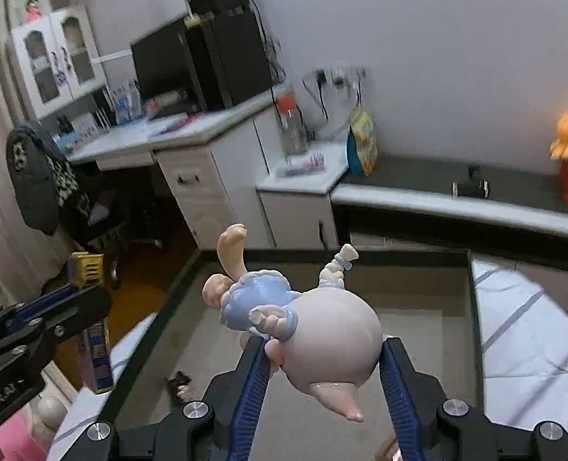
Prompt: Camera distance of the box at 474,326? Reply in plain English.
Response: The range from the camera to the box at 474,326 is 8.3 inches.

Prompt: How much farther into the scene does the surface at 334,37 lie than the doll at 313,326? Reply in plain English.
Response: The difference in camera distance, the surface at 334,37 minus the doll at 313,326, is 40.5 inches.

Prompt: How far from the camera would you say the surface at 428,94 is? Reply in plain English.
Response: The photo places the surface at 428,94 at a depth of 42.3 inches.

Prompt: which of the surface at 304,336 and the surface at 356,169 does the camera see from farther away
Reply in plain English.
Response: Out of the surface at 304,336 and the surface at 356,169, the one further from the camera is the surface at 356,169.

Prompt: Along the viewing direction, how far away is the surface at 439,155? Reply in plain English.
Response: The distance between the camera and the surface at 439,155 comes out to 46.7 inches.

Prompt: Estimate the distance between the camera and the surface at 561,293. Reply in plain English.
Response: The surface at 561,293 has a depth from the camera of 31.1 inches.

Prompt: distance camera the surface at 177,143
Reply in plain English.
Response: The camera sees the surface at 177,143 at a depth of 43.2 inches.

